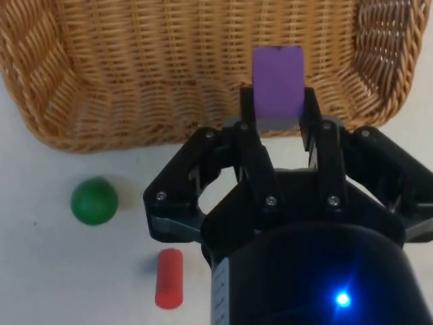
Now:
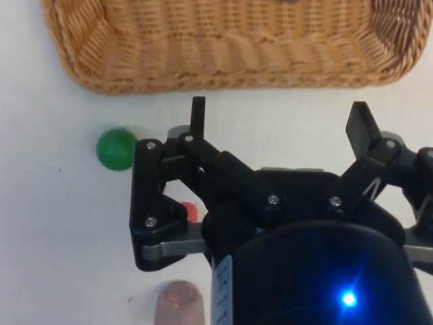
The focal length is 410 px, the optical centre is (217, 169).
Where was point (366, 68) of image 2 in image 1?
[350, 112]
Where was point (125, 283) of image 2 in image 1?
out of view
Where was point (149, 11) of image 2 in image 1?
[119, 60]
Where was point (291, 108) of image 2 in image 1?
[274, 148]
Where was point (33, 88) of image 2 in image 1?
[0, 142]
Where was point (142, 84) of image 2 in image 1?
[114, 140]
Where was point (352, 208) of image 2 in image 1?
on the gripper
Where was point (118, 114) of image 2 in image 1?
[93, 163]
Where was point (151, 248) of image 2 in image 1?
moved
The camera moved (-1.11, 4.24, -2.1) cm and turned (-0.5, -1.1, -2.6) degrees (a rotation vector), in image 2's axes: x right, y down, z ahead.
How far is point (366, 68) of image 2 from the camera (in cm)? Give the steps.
Same point in image 1: (350, 112)
Lens distortion: small
Corrected for the turn = (350, 112) rotated by (0.5, 1.1, 2.6) degrees = (361, 114)
Shift in y = 114 − 68 = 46 px
Pixels from centre = 114 − 169 = -55 px
Depth = (focal length × move down − pixels from centre × move ahead) ÷ shift = (410 × 4.24 − (-55) × (-2.1)) ÷ 46 = (1738.4 − 115.5) ÷ 46 = 1622.9 ÷ 46 = 35.3 cm
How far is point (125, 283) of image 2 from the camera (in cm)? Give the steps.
Same point in image 1: out of view, so can't triangulate
Estimated depth ≈ 56.1 cm
